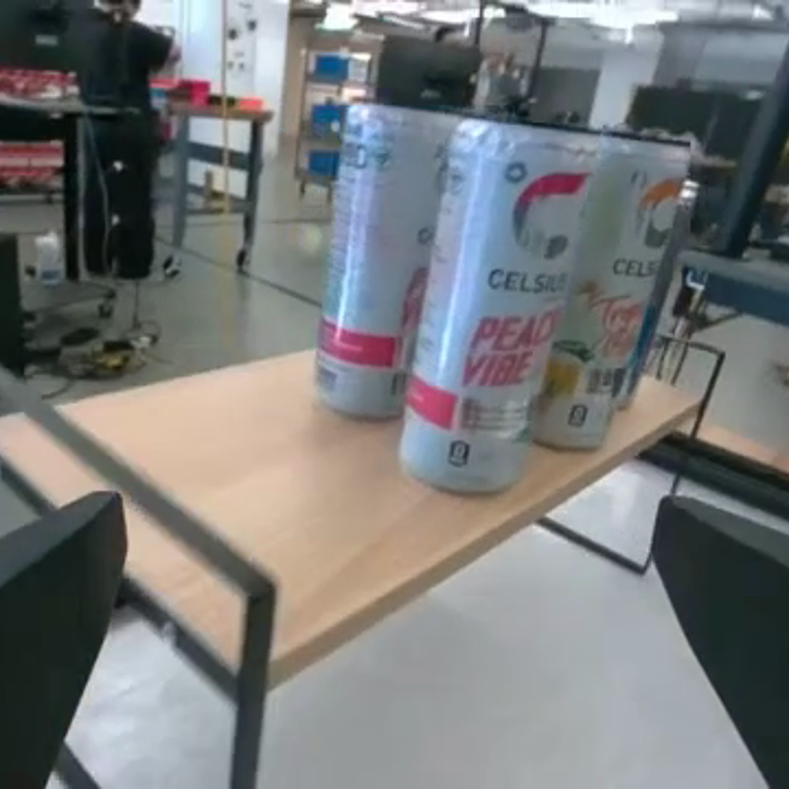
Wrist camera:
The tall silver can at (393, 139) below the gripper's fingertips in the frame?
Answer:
no
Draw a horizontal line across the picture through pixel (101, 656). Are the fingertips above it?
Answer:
yes
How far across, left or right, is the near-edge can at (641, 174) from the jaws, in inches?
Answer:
right: 5.2 in
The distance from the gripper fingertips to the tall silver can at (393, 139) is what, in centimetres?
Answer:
approximately 25.3 cm
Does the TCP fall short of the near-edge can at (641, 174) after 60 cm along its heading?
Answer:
no
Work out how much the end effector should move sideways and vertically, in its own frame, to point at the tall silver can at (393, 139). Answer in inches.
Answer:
right: 0.7 in; up: 2.3 in
